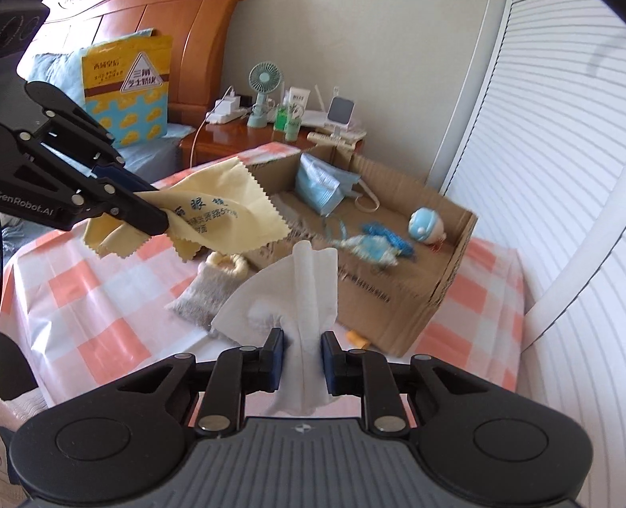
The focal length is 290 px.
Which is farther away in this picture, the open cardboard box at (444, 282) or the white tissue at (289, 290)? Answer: I'd go with the open cardboard box.
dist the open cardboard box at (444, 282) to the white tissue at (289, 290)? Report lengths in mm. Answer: Somewhere around 158 mm.
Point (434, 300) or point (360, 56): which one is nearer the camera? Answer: Point (434, 300) is closer to the camera.
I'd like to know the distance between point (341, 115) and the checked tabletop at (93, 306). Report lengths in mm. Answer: Around 756 mm.
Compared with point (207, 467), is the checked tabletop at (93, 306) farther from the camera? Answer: yes
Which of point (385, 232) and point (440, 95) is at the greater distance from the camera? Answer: Point (440, 95) is further.
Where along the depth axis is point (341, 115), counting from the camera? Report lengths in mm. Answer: Somewhere near 771 mm.
